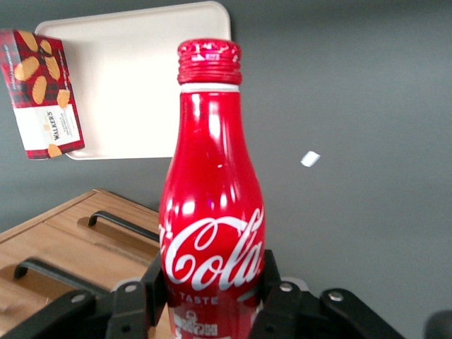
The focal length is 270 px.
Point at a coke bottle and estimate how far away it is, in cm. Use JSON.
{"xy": [212, 219], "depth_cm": 10.6}
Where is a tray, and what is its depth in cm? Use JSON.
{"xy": [121, 54], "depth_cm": 50.9}
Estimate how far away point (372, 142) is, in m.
0.483
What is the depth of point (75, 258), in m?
0.399
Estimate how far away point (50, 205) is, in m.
0.629
